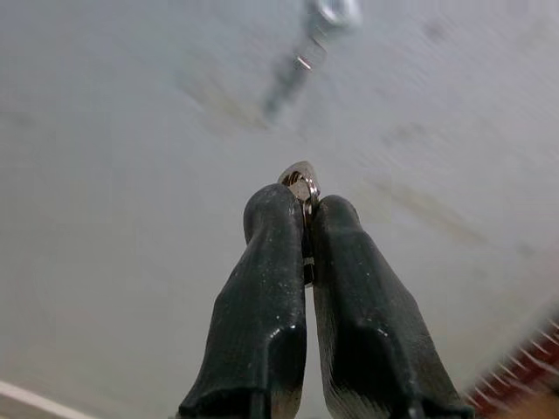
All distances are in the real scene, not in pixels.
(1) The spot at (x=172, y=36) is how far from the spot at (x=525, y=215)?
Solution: 484mm
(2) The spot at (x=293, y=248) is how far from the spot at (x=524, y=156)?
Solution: 455mm
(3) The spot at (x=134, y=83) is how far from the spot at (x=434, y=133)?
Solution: 374mm
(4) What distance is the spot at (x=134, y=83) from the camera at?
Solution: 446mm
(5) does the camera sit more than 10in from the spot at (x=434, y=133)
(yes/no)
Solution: yes
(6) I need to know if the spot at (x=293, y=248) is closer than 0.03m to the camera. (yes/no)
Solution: no
